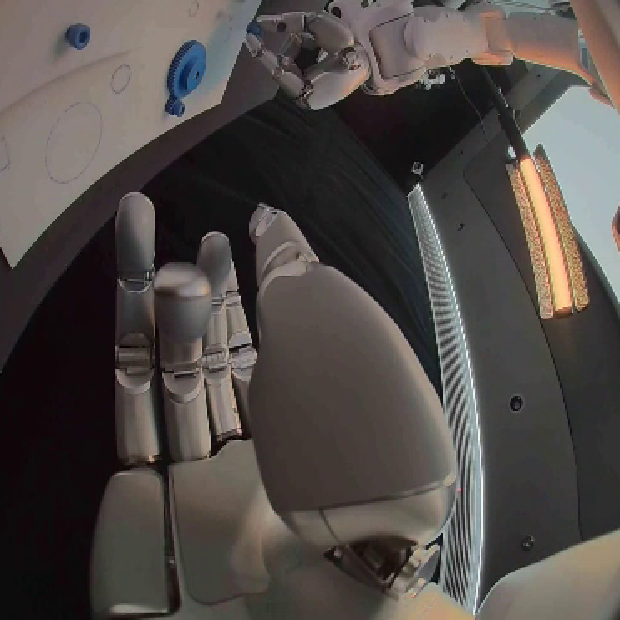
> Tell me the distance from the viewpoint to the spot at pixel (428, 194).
2.72 m
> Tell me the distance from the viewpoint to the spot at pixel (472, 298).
1.74 m
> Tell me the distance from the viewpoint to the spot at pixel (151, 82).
0.15 m
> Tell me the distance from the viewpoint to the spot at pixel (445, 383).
1.70 m
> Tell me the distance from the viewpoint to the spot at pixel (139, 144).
0.19 m
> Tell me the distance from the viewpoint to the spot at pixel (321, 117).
2.00 m
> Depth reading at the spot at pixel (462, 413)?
1.47 m
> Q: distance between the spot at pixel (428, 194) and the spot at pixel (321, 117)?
1.69 m
